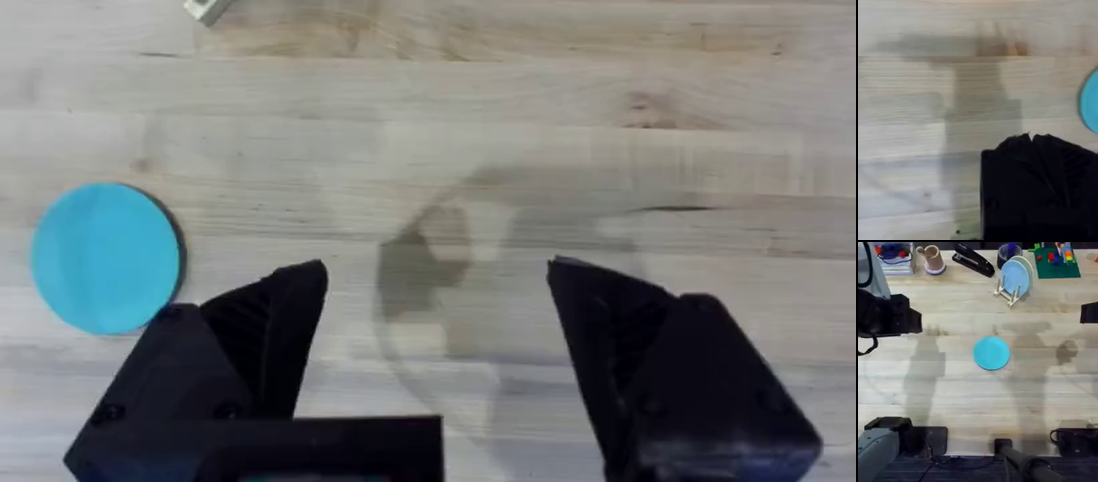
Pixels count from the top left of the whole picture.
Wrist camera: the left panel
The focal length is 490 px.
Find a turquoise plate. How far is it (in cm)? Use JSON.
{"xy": [106, 257], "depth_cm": 37.4}
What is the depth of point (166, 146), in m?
0.37
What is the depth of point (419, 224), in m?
0.37
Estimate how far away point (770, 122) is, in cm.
35.4
